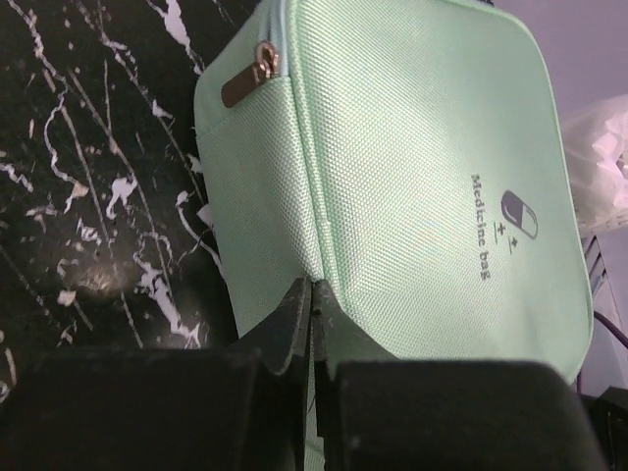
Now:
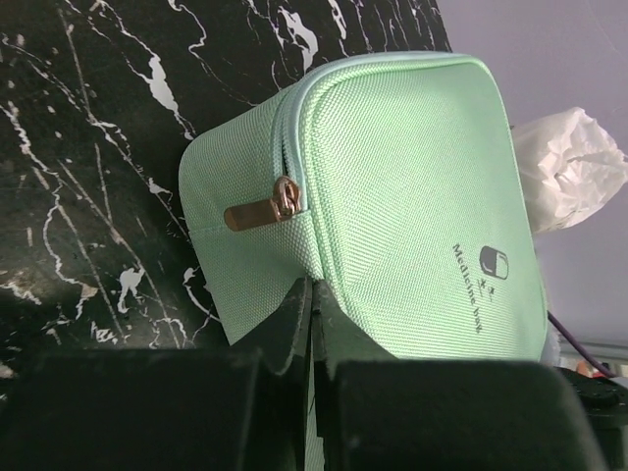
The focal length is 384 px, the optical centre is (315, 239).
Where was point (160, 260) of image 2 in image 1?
[154, 177]
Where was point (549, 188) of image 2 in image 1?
[605, 172]
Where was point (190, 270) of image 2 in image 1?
[185, 193]
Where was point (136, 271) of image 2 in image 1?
[129, 182]
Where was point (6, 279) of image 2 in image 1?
[4, 162]
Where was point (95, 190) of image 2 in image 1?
[99, 101]
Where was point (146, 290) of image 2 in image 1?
[137, 203]
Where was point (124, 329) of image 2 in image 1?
[109, 233]
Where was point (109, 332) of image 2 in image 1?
[94, 231]
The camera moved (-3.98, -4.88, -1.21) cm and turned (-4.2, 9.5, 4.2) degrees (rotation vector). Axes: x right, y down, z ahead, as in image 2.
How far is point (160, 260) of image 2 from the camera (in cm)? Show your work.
In image 1: (154, 177)
Lens distortion: small
Without the rotation = (154, 177) rotated by (4.2, -9.5, -4.2) degrees = (64, 156)
Shift in y = 156 - 260 = -104 px
Pixels from centre = 156 - 239 = -83 px
Depth = (focal length * move down - pixels from centre * move ahead) / shift = (384 * (-4.88) - (-83) * (-1.21)) / (-104) = (-1873.92 - 100.43) / (-104) = -1974.35 / (-104) = 19.0 cm
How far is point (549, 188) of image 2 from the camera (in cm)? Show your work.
In image 1: (605, 172)
Lens distortion: small
Without the rotation = (605, 172) rotated by (4.2, -9.5, -4.2) degrees = (513, 134)
Shift in y = 134 - 188 = -54 px
Pixels from centre = 134 - 239 = -105 px
Depth = (focal length * move down - pixels from centre * move ahead) / shift = (384 * (-4.88) - (-105) * (-1.21)) / (-54) = (-1873.92 - 127.05) / (-54) = -2000.97 / (-54) = 37.1 cm
